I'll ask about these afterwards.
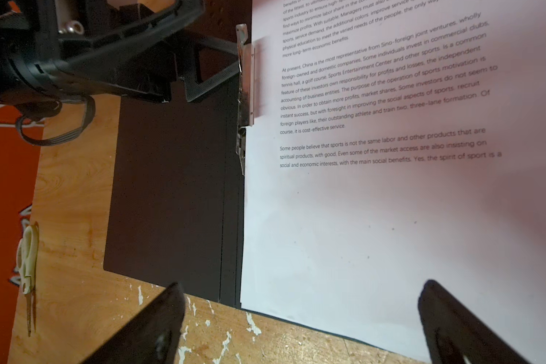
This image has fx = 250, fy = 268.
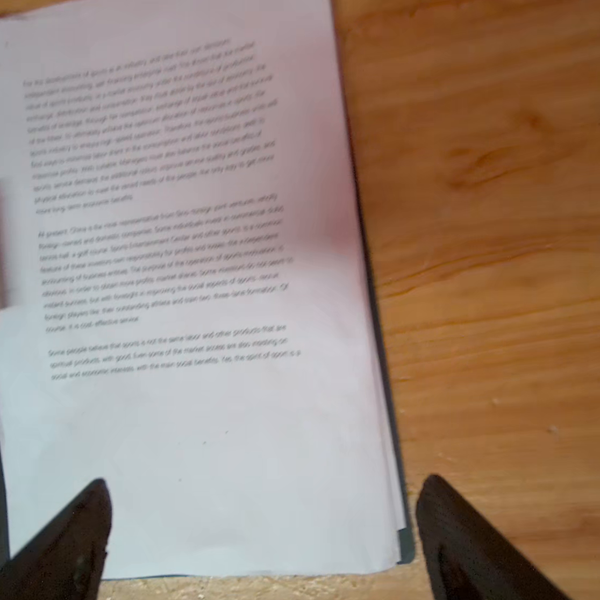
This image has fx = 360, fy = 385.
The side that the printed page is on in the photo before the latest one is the right.
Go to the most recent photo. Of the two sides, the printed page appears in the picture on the left.
